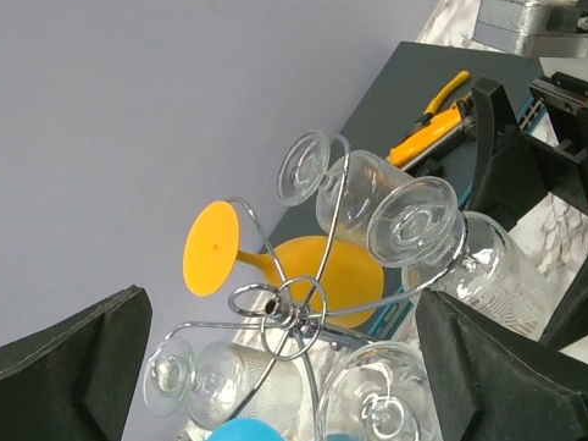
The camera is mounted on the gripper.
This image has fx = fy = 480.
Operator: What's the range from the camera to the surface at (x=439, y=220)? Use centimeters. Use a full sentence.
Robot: From where the picture was taken, the surface at (x=439, y=220) is about 24.7 centimeters away.
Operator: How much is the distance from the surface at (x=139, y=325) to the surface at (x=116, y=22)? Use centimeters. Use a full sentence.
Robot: The Euclidean distance from the surface at (x=139, y=325) to the surface at (x=116, y=22) measures 56.9 centimeters.
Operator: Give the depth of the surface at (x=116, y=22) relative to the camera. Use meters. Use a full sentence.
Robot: The surface at (x=116, y=22) lies at roughly 0.607 meters from the camera.
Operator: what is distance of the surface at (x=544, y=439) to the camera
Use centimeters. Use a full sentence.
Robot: In this image, the depth of the surface at (x=544, y=439) is roughly 7.3 centimeters.
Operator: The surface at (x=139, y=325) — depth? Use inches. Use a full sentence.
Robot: From the viewpoint of this photo, the surface at (x=139, y=325) is 5.6 inches away.
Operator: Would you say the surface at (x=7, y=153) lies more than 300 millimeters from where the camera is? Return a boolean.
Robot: True
